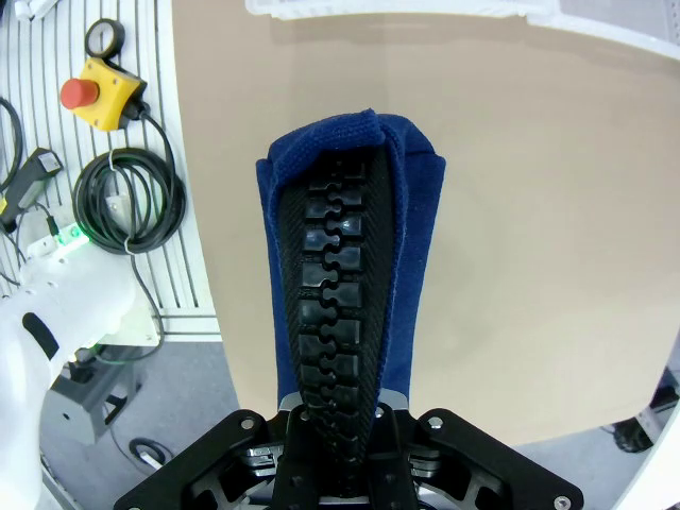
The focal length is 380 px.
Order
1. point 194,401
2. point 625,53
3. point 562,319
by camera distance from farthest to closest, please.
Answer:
point 194,401 → point 562,319 → point 625,53

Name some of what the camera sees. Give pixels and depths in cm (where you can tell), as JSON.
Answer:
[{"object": "coiled cable", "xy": [129, 203]}, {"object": "yellow stop button", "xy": [97, 89], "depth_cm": 36.4}]

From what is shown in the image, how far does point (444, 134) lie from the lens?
31.1cm

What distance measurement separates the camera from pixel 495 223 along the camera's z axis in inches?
13.39

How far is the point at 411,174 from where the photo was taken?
0.123 metres

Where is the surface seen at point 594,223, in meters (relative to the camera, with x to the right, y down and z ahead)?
(0.259, -0.039, 0.334)

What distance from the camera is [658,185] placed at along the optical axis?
1.020 ft

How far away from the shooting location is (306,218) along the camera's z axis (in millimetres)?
80

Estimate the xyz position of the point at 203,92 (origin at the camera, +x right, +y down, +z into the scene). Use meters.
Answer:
(-0.121, -0.149, 0.303)

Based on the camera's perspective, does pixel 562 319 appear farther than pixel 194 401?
No

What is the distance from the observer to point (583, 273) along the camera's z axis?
355mm

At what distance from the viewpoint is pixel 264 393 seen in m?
0.428

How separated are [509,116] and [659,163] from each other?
0.195 m

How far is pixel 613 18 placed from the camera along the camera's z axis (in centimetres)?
23.3

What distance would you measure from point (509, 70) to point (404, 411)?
303 mm

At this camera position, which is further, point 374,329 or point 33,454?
point 33,454

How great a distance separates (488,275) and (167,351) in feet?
4.902

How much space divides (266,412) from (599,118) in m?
0.491
